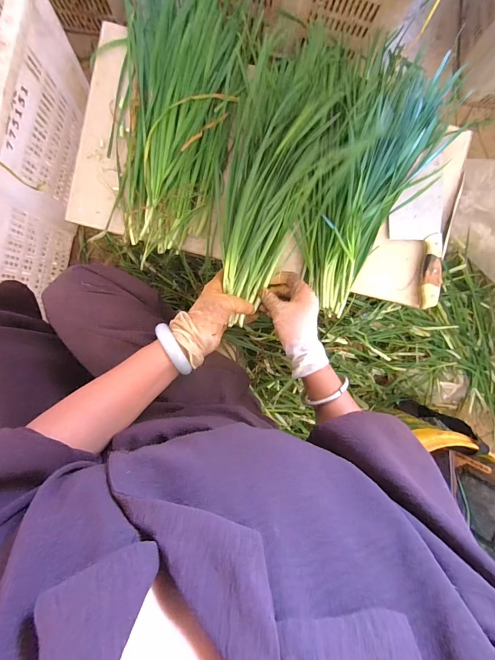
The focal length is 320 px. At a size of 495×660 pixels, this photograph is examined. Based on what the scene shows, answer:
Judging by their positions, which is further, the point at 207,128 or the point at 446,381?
the point at 446,381

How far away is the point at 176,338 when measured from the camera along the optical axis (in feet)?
1.17

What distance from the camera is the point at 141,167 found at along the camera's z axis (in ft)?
1.62

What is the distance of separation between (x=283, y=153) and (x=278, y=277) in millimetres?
182

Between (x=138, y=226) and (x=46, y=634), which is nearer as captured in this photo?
(x=46, y=634)

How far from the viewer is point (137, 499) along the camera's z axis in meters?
0.19

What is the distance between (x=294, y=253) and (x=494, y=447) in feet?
2.77

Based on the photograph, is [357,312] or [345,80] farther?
[357,312]

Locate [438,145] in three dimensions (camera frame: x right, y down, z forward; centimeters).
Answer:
(32.6, -31.4, 53.6)

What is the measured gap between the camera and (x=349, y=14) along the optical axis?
1.931 feet

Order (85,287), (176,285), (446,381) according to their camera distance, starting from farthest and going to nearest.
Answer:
(446,381) → (176,285) → (85,287)

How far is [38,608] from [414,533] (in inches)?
7.98

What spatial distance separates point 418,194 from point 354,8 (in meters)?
0.37

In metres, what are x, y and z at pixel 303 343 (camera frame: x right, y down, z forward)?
(0.070, 0.017, 0.392)

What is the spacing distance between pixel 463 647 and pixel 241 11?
0.76 meters

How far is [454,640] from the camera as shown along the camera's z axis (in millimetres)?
145

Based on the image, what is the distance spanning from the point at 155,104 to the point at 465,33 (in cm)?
87.2

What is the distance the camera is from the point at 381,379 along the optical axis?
2.694 ft

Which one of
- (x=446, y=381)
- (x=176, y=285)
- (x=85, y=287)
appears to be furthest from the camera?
(x=446, y=381)

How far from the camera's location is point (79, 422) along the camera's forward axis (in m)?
0.30

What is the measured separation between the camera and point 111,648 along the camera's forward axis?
13.2 centimetres

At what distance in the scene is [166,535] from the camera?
17.5 centimetres

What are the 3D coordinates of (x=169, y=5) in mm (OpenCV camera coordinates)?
(-123, -510, 496)
